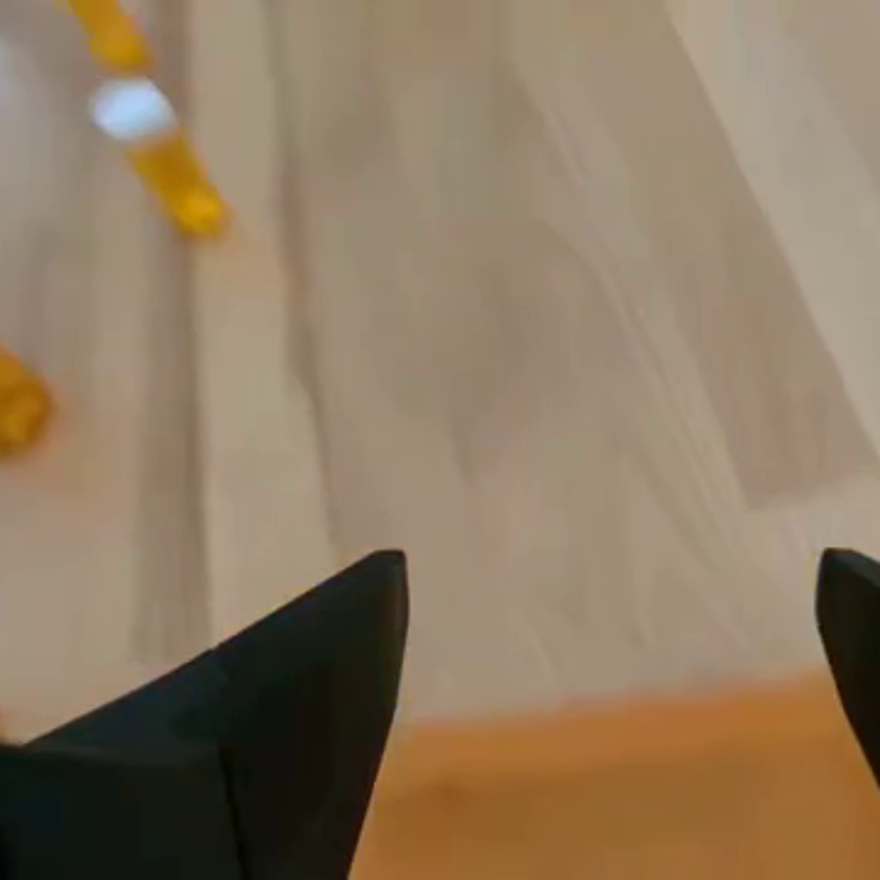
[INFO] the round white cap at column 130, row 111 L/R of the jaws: Left
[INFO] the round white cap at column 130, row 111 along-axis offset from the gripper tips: 223 mm
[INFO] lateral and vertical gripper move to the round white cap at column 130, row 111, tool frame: 163 mm to the left, 68 mm up
